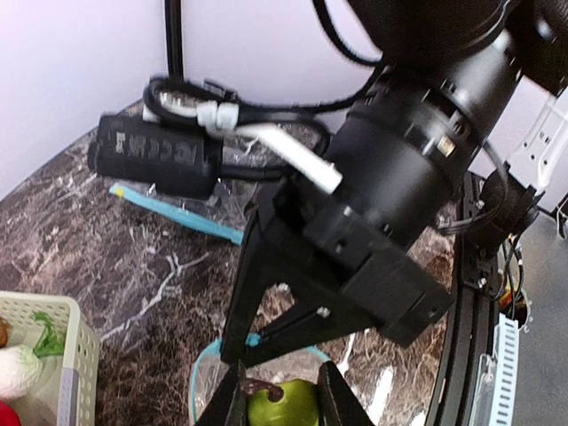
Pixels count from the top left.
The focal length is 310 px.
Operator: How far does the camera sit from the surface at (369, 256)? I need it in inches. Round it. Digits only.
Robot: 3
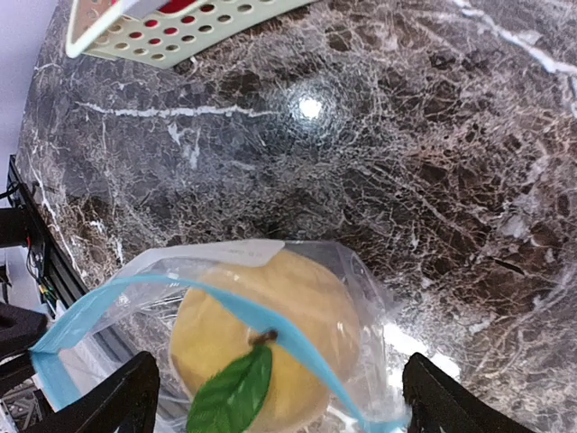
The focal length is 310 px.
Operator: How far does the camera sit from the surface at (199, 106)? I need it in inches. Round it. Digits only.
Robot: 8
